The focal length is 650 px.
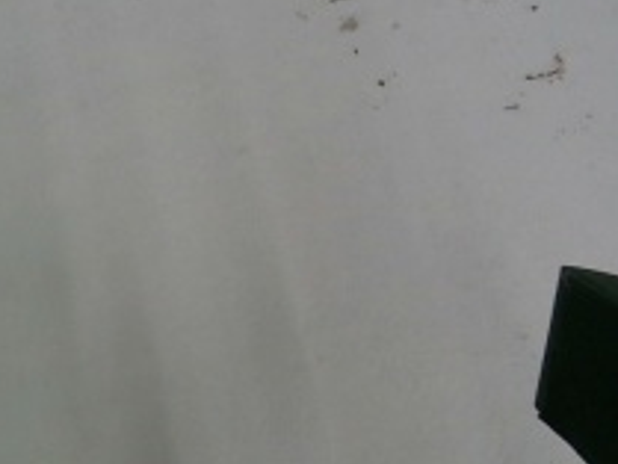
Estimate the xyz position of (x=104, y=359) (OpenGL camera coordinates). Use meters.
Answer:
(-0.057, -0.036, -0.171)

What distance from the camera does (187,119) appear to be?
0.20 meters

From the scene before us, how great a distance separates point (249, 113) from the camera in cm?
20.1

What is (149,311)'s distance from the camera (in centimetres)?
17.8

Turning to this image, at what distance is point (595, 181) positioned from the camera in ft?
0.71

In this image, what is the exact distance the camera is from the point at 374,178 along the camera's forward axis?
0.665 ft

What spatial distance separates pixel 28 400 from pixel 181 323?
0.05m

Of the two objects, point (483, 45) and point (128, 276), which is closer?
point (128, 276)

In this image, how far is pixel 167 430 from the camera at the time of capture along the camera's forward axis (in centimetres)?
17.0

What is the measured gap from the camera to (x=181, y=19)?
206 millimetres

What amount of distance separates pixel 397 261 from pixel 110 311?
8.5 cm

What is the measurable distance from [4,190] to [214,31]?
3.30 inches

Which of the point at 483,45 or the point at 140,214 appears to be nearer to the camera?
the point at 140,214

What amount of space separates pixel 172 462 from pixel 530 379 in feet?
0.34

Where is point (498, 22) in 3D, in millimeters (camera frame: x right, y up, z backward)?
(60, 68, -227)

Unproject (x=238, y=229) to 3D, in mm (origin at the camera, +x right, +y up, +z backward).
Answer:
(-21, 1, -190)

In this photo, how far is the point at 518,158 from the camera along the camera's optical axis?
0.700 feet

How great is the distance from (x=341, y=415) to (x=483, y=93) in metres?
0.11

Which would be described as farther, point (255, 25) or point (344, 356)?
point (255, 25)

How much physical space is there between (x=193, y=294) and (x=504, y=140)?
0.11 m

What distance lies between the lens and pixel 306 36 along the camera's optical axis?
212 millimetres
